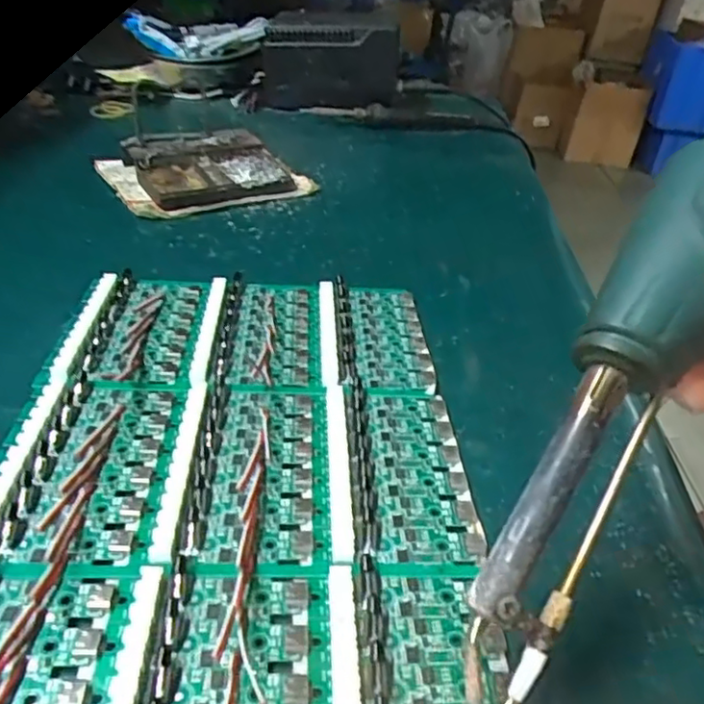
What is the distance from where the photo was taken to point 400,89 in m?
0.692

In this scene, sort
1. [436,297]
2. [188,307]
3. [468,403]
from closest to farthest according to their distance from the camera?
1. [468,403]
2. [188,307]
3. [436,297]

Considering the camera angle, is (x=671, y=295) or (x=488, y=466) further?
(x=488, y=466)

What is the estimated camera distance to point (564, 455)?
18.5 cm

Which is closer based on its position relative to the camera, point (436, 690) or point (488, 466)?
point (436, 690)

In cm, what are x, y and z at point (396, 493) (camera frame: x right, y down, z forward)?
(1.8, 5.7, 25.6)

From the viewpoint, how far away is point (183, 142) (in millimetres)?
523

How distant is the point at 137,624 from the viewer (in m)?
0.196

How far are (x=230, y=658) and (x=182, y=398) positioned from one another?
12.8 centimetres

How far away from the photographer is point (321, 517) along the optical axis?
0.241m

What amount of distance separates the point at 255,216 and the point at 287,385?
20.7 cm

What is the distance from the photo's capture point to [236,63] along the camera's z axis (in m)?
0.715

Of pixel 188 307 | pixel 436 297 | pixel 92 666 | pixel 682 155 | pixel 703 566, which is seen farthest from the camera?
pixel 436 297

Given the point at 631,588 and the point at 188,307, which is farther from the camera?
the point at 188,307

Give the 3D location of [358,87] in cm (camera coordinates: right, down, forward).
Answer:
(0.7, -30.3, 72.2)

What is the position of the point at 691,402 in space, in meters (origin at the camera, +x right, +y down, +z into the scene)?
(0.112, 0.017, 0.209)

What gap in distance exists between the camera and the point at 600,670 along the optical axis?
20.0 centimetres

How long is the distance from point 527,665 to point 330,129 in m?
0.588

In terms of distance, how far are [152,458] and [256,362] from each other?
0.079m

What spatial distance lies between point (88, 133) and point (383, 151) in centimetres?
28.2

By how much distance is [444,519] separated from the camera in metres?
0.246

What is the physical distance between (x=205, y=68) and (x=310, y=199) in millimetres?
301

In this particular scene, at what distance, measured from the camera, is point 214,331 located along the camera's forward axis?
33.3 cm
